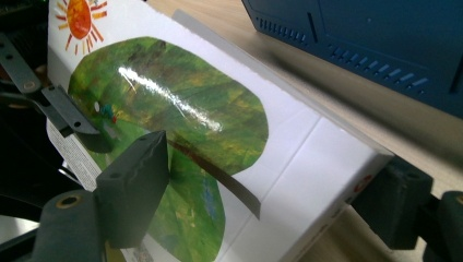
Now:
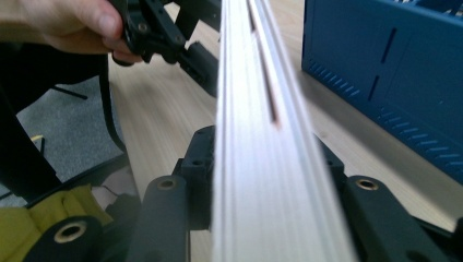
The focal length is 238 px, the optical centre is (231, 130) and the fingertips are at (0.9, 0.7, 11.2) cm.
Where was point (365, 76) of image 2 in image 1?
[300, 18]
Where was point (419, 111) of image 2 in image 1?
[359, 38]
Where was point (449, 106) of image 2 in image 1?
[378, 22]
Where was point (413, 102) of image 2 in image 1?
[349, 29]
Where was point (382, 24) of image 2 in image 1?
out of view
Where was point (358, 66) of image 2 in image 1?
[291, 8]
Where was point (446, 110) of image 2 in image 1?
[378, 28]
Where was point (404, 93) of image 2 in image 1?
[337, 22]
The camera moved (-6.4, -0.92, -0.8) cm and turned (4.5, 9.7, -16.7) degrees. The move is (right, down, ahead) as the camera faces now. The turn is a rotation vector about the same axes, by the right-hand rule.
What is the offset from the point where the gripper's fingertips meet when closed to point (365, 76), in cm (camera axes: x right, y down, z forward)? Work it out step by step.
Match in image 1: (300, 18)
Lens distortion: small
Corrected for the turn = (300, 18) rotated by (-4.5, -9.7, 16.7) degrees = (281, 61)
Shift in x = 281 - 365 = -84 px
Pixels from centre = 281 - 231 = 50 px
Depth = (focal length × move right - pixels from centre × move ahead) / shift = (238 × (-6.4) - 50 × (-0.8)) / (-84) = (-1523.2 - (-40)) / (-84) = -1483.2 / (-84) = 17.7 cm
Right of the camera = (x - centre x) × depth / focal length = (365 - 231) × 17.7 / 238 = 10.0 cm
Down from the camera = (y - centre y) × depth / focal length = (76 - 130) × 17.7 / 238 = -4.0 cm
Offset = (right, down, depth) - fingertips = (10.0, -4.0, 17.7) - (0.9, 0.7, 11.2) = (9.1, -4.7, 6.5) cm
Between the fingers? no
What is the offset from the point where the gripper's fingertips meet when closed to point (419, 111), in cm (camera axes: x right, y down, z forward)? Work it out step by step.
Match in image 1: (359, 38)
Lens distortion: small
Corrected for the turn = (359, 38) rotated by (-4.5, -9.7, 16.7) degrees = (325, 96)
Shift in x = 325 - 419 = -94 px
Pixels from centre = 325 - 231 = 94 px
Depth = (focal length × move right - pixels from centre × move ahead) / shift = (238 × (-6.4) - 94 × (-0.8)) / (-94) = (-1523.2 - (-75.2)) / (-94) = -1448 / (-94) = 15.4 cm
Right of the camera ≈ 12.4 cm
Down from the camera ≈ -1.2 cm
Offset = (right, down, depth) - fingertips = (12.4, -1.2, 15.4) - (0.9, 0.7, 11.2) = (11.5, -1.9, 4.2) cm
Between the fingers? no
